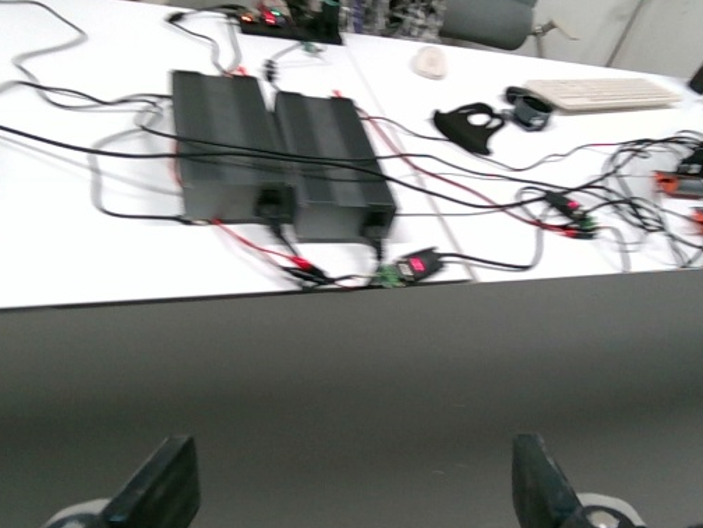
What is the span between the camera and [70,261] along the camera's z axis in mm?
543

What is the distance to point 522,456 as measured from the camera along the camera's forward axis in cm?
13.5

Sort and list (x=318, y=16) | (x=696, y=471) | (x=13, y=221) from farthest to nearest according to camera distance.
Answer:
(x=318, y=16)
(x=13, y=221)
(x=696, y=471)

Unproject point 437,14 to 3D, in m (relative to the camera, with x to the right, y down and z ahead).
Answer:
(0.236, -0.682, 1.461)

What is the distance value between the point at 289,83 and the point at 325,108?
184 millimetres

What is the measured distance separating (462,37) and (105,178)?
5.541 feet

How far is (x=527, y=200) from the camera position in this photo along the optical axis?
0.796 m

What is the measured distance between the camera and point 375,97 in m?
0.929

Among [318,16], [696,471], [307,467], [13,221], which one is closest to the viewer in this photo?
[307,467]

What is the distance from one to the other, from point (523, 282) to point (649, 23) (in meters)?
2.261

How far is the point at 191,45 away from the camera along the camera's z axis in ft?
2.986

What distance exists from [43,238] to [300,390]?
0.304m

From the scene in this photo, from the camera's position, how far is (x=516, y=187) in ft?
2.688

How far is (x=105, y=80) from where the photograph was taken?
78.1 cm

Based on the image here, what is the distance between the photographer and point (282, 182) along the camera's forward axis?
1.992 ft

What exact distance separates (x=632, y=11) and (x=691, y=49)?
0.376 meters

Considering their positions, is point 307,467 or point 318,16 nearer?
point 307,467

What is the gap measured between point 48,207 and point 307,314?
29.8 centimetres

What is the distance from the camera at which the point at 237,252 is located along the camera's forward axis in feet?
1.963

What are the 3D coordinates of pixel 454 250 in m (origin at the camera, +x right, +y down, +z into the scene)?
(0.131, -0.017, 0.679)

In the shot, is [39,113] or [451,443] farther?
[39,113]

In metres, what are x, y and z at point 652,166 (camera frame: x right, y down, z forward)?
(0.566, -0.183, 0.974)
